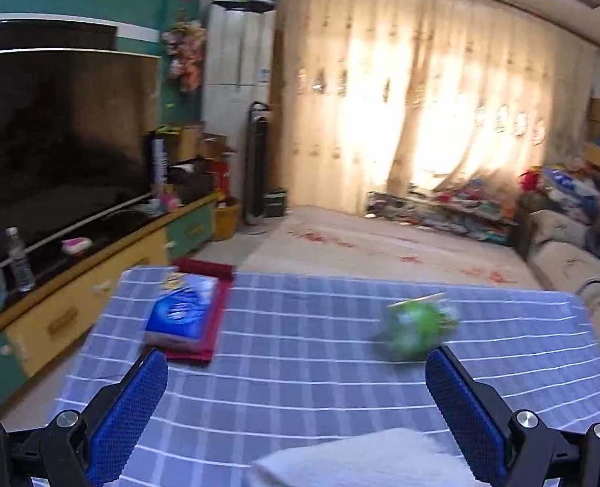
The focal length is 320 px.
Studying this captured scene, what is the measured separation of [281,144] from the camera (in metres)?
2.688

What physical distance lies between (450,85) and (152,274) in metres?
2.719

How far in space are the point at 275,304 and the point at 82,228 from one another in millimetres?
1402

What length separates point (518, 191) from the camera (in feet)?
7.553

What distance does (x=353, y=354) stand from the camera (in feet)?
0.921

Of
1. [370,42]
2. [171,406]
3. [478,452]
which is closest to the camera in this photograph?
[478,452]

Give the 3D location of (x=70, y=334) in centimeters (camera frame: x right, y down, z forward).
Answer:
(-92.0, 35.0, 100.1)

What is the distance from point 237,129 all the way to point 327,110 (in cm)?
79.7

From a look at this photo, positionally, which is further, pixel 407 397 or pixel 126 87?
pixel 126 87

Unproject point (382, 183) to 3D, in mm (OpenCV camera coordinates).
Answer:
(705, -517, 2663)

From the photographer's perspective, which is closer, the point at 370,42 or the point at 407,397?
the point at 407,397

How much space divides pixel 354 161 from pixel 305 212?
0.654 meters

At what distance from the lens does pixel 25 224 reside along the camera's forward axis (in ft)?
3.186

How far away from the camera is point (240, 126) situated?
7.428 feet

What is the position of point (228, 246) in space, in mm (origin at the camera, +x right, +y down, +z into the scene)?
(-465, 14, 2057)

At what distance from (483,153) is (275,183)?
6.006 feet

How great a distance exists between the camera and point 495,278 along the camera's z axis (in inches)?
64.36

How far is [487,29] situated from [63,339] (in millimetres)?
3465

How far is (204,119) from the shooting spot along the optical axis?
7.140ft

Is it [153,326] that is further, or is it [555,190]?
[555,190]

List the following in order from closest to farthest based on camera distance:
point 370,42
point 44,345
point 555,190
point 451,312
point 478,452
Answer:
point 478,452 → point 451,312 → point 44,345 → point 555,190 → point 370,42

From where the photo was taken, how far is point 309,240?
1936 mm

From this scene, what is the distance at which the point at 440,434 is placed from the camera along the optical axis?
198mm
